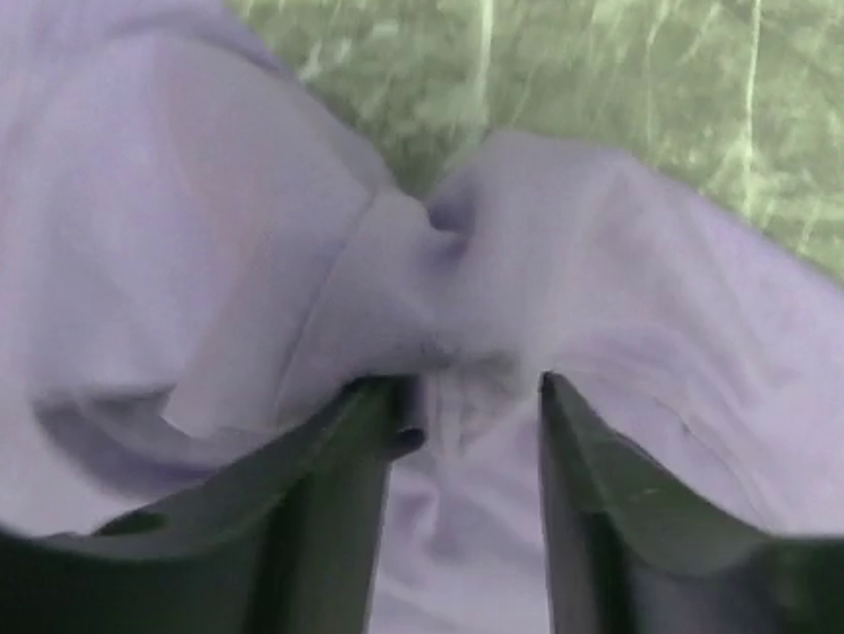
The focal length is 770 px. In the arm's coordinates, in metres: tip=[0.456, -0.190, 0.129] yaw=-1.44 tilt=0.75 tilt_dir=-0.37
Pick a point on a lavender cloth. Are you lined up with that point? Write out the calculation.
Lavender cloth: pixel (138, 246)
Spot straight below the gripper: (338, 274)
Gap right in the image ≈ -0.057 m
Gap up in the image ≈ 0.016 m
Image right, in the arm's axes = (cos(yaw), sin(yaw)) = (cos(-1.44), sin(-1.44)) = (0.130, -0.991)
Image up, in the arm's axes = (-sin(yaw), cos(yaw)) = (0.991, 0.130)
Move = gap right × image right + gap up × image up = -0.057 × (0.130, -0.991) + 0.016 × (0.991, 0.130) = (0.008, 0.059) m
Goal = tip + move = (0.456, -0.190) + (0.008, 0.059) = (0.464, -0.131) m
Distance to move = √(0.008² + 0.059²) = 0.060 m
Lined up (within 0.02 m)? 0.060 ≥ 0.02, so no
